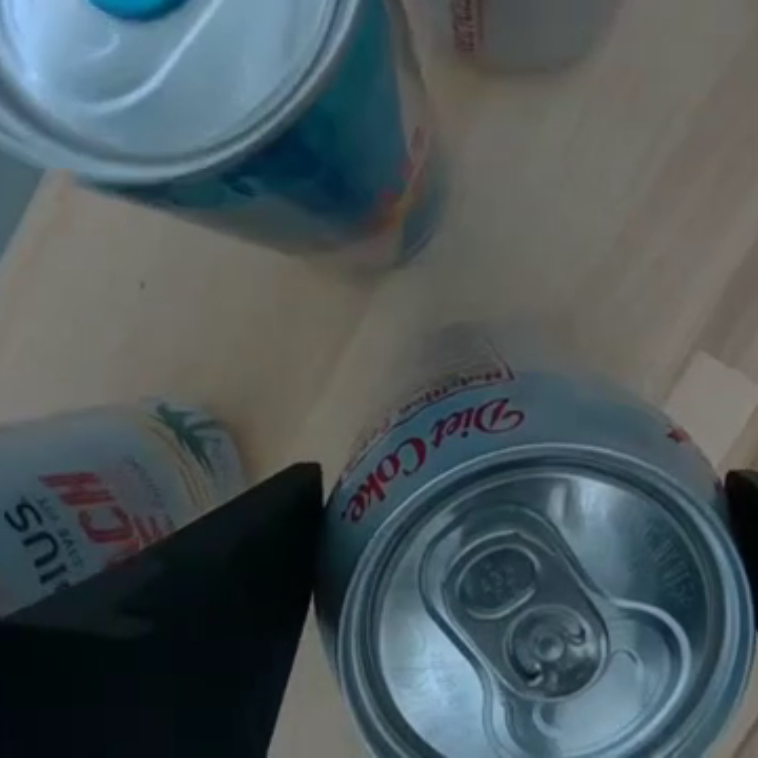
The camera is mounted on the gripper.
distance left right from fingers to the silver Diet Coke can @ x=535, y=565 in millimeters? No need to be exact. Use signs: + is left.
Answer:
3
